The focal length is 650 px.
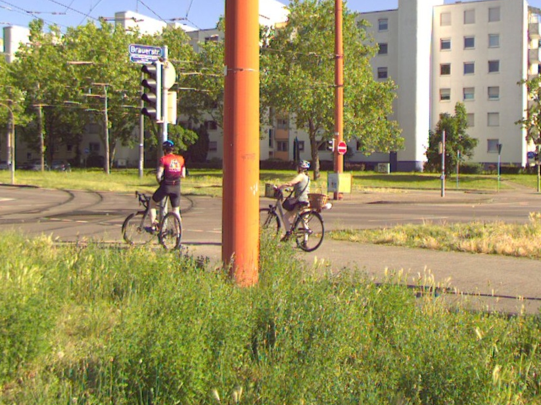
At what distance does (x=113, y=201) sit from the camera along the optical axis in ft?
86.7

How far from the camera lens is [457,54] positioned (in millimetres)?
71312

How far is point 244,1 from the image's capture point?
24.8 feet

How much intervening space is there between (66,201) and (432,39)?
184ft

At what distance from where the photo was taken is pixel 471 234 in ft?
40.7

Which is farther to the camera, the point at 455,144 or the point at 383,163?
the point at 383,163

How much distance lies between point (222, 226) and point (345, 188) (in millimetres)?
27999

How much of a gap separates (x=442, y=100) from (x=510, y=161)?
38.4 ft

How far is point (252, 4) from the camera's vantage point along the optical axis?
25.1 feet

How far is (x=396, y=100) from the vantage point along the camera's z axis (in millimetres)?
70554

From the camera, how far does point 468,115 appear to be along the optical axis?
71.2 m

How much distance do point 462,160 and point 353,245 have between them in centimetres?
5798

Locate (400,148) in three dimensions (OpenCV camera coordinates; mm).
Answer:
(14272, -5810, 70687)

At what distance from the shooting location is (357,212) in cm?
1995

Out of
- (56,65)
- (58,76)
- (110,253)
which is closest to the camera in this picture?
(110,253)

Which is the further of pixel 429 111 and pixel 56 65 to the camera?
pixel 429 111

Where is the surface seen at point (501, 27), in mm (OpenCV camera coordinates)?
(25081, -18224, 68922)

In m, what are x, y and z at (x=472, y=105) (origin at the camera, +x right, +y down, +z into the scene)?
(22.39, -10.36, 70.78)

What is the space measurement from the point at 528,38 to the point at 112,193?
60277 mm

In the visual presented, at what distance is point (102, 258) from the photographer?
23.5 feet

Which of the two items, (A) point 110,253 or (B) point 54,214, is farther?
(B) point 54,214

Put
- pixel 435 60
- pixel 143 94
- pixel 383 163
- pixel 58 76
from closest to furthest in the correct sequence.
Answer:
pixel 143 94 < pixel 58 76 < pixel 383 163 < pixel 435 60

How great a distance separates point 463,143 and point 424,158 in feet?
12.5
